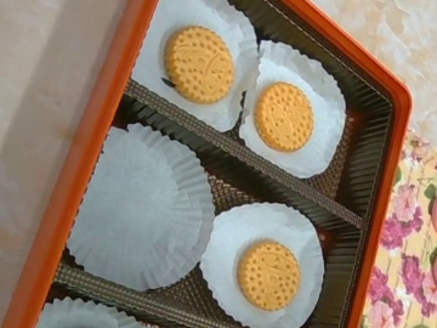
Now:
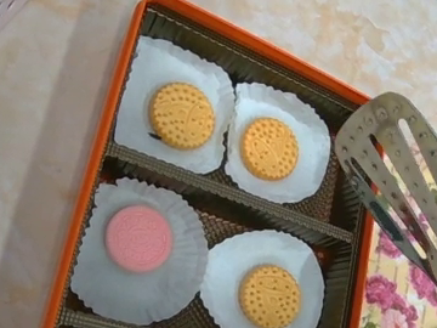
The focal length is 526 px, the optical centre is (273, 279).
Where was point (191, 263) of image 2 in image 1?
[194, 228]
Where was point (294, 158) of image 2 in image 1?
[308, 131]
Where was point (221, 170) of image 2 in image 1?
[235, 132]
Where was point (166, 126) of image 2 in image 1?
[184, 74]
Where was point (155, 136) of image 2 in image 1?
[169, 83]
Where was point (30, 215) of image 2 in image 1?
[21, 150]
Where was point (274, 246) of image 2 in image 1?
[280, 221]
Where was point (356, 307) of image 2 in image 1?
[359, 296]
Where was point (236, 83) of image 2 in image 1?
[260, 39]
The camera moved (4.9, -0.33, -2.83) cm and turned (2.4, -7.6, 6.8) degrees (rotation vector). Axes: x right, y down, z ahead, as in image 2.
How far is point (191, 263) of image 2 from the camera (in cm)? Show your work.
Same point in image 1: (194, 228)
Lens distortion: small
Corrected for the turn = (194, 228) rotated by (-2.4, 7.6, -6.8) degrees = (260, 256)
Shift in x = 260 - 191 = 69 px
Pixels from centre = 260 - 273 = -13 px
Depth = (focal length * move right - pixels from centre * move ahead) / shift = (526 * 4.9 - (-13) * (-2.83)) / 69 = (2577.4 - 36.79) / 69 = 2540.61 / 69 = 36.8 cm
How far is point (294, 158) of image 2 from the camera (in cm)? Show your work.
Same point in image 1: (308, 131)
Lens distortion: small
Corrected for the turn = (308, 131) rotated by (-2.4, 7.6, -6.8) degrees = (361, 145)
Shift in x = 361 - 294 = 67 px
Pixels from centre = 361 - 273 = 88 px
Depth = (focal length * move right - pixels from centre * move ahead) / shift = (526 * 4.9 - 88 * (-2.83)) / 67 = (2577.4 - (-249.04)) / 67 = 2826.44 / 67 = 42.2 cm
